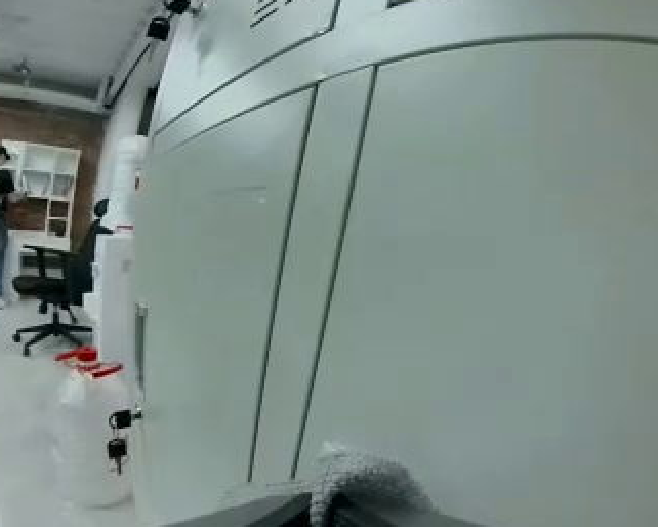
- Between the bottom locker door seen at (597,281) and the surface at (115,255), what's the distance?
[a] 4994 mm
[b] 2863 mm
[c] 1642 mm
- c
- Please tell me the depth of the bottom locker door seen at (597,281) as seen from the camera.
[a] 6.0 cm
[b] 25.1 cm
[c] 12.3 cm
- a
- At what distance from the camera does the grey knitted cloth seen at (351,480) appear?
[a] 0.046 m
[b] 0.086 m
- b
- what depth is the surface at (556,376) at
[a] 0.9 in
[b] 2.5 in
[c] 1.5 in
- b
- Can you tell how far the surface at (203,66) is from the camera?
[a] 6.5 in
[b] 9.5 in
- b
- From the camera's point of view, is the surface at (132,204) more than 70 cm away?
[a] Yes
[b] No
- a
